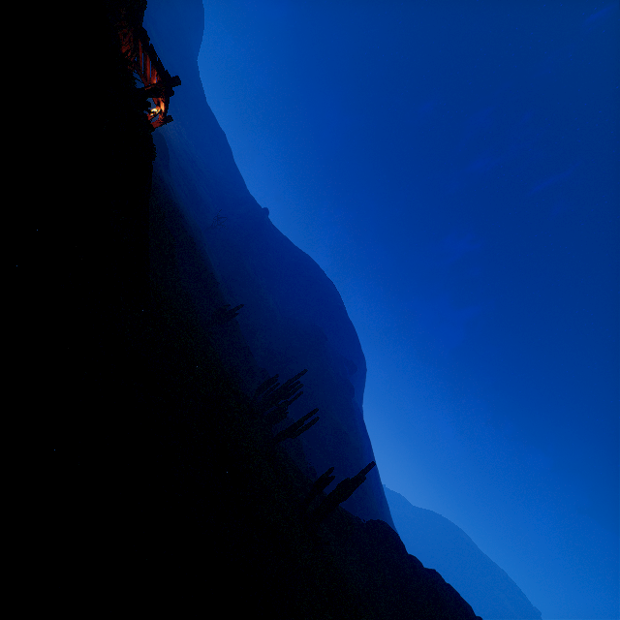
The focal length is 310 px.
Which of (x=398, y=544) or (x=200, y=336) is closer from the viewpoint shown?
(x=200, y=336)

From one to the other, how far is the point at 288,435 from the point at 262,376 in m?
25.2

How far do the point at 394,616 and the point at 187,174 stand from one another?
83489 millimetres

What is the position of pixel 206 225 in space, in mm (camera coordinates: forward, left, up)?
(71812, 23900, 19636)

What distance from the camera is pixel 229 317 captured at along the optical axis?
29750 millimetres

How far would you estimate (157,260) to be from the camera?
19156 mm

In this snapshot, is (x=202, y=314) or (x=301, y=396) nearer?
(x=202, y=314)

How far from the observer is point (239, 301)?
61.4 m

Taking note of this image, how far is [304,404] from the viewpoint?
5709cm

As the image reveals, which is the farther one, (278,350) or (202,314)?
(278,350)

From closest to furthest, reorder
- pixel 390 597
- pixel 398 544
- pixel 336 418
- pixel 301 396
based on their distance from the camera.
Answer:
pixel 390 597, pixel 398 544, pixel 301 396, pixel 336 418

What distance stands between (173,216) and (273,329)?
37.6 metres

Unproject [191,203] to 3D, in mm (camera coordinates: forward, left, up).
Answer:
(71625, 27419, 24509)

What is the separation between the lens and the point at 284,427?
38.4 m

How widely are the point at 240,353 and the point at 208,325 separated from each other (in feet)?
35.3

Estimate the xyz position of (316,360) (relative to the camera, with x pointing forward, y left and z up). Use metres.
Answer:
(68.88, -1.40, -11.30)

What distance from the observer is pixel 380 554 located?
21.5 m

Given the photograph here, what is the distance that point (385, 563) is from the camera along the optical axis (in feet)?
69.4

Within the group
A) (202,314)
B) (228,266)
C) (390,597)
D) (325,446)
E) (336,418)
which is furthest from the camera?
(228,266)

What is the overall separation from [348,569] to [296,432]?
23.6 ft

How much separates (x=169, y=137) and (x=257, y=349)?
57206 mm

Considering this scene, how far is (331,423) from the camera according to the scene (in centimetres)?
5712

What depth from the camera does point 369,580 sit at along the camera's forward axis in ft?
63.5
